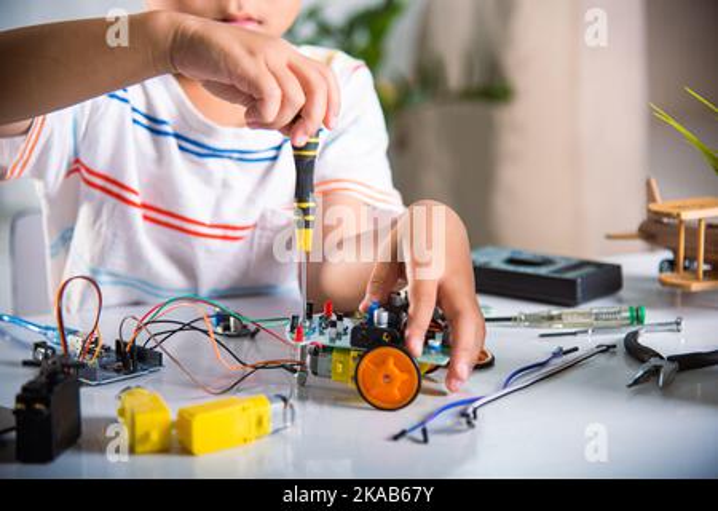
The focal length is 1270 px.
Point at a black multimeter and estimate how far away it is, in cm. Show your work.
Pixel: (543, 277)
Edge pixels: (474, 269), (621, 285)
Size in pixels = sqrt((621 - 474)^2 + (285 - 269)^2) = 148 px
Actual size ≈ 11.7 cm
Distance from the camera = focal length * actual size / size in pixels = 1270 * 11.7 / 148 = 100.4 cm
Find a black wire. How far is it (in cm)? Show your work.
Pixel: (206, 332)
Edge pixels: (125, 318), (294, 372)
Size in pixels = sqrt((294 - 125)^2 + (372 - 318)^2) = 177 px
Actual size ≈ 12.4 cm
Distance from the camera = focal length * actual size / size in pixels = 1270 * 12.4 / 177 = 89.0 cm
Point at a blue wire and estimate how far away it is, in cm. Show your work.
Pixel: (477, 398)
Edge pixels: (396, 436), (564, 352)
Size in pixels = sqrt((564 - 396)^2 + (436 - 352)^2) = 188 px
Actual size ≈ 11.9 cm
Distance from the camera = focal length * actual size / size in pixels = 1270 * 11.9 / 188 = 80.4 cm
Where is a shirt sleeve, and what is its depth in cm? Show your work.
Pixel: (358, 146)
Edge pixels: (353, 61), (361, 200)
Size in pixels = sqrt((361 - 353)^2 + (200 - 61)^2) = 139 px
Actual size ≈ 12.3 cm
Distance from the camera = focal length * actual size / size in pixels = 1270 * 12.3 / 139 = 112.4 cm
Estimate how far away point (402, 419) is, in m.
0.734
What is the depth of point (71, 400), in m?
0.699
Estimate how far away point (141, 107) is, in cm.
109.5
